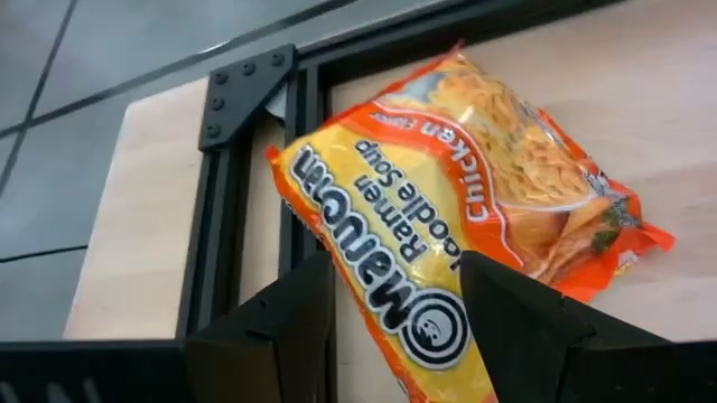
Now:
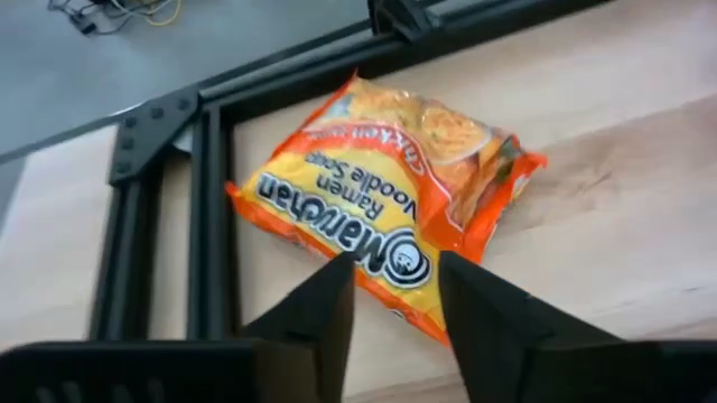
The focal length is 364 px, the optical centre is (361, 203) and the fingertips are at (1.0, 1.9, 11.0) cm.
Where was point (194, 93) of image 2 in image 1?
[289, 48]
